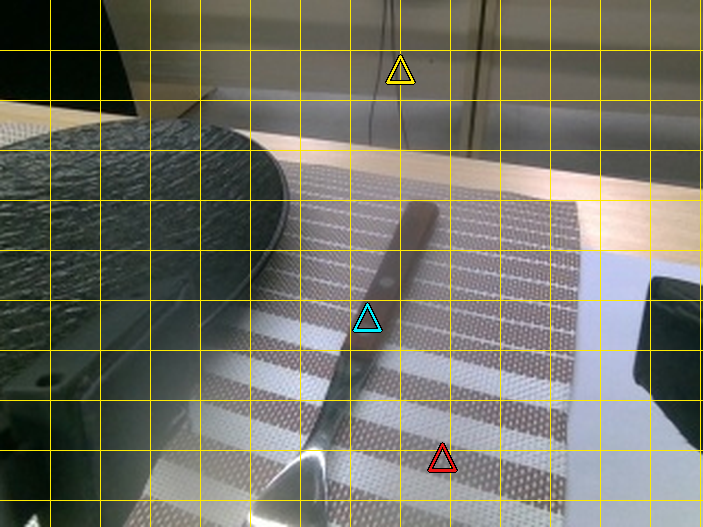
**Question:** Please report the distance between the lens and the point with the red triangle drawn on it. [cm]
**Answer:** 14.9

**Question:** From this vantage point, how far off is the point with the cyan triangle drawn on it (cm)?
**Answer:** 18.5

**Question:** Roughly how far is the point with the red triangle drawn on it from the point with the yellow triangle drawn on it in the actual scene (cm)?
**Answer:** 127.9

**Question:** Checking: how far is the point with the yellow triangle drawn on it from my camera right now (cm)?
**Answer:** 128.2

